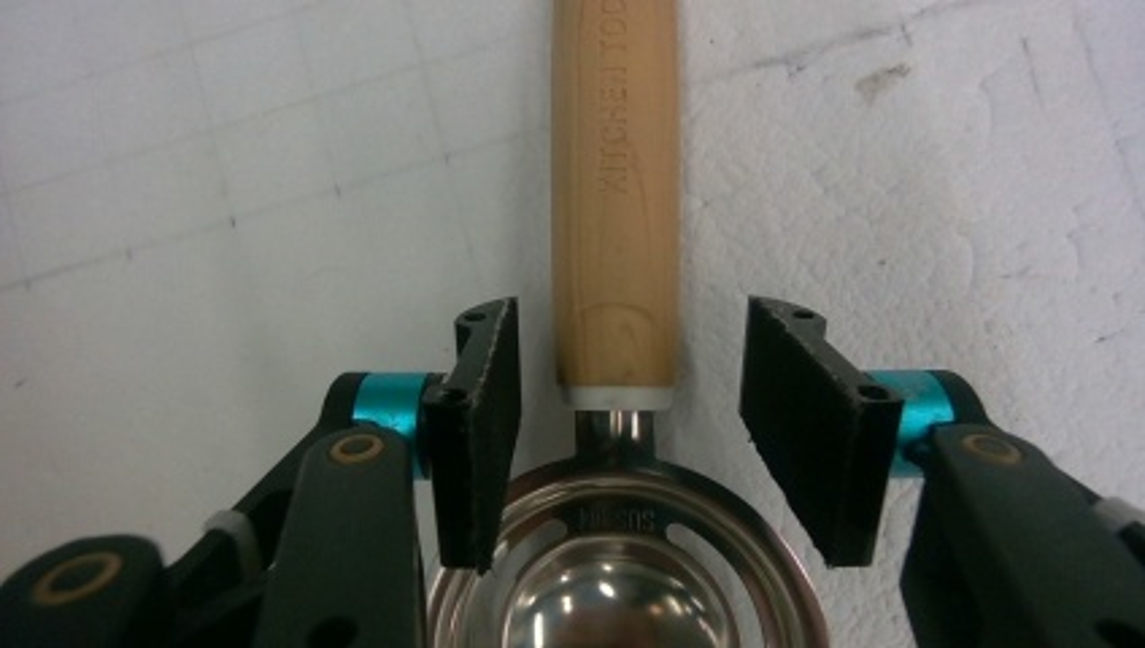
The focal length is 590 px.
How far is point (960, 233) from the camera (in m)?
0.112
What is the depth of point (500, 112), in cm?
11.8
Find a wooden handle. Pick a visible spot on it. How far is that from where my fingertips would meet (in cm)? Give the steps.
Where the fingertips would meet: at (618, 357), depth ~ 11.2 cm
Wooden handle: at (614, 33), depth ~ 10.0 cm
Ahead = object depth - fingertip depth = 10.0 - 11.2 = -1.2 cm
Right of the fingertips ~ -0.2 cm
Down from the fingertips ~ -5.6 cm
Straight-line distance = sqrt(ahead**2 + right**2 + down**2) = sqrt((-1.2)**2 + (-0.2)**2 + (-5.6)**2) = 5.7 cm
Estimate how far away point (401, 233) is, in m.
0.119
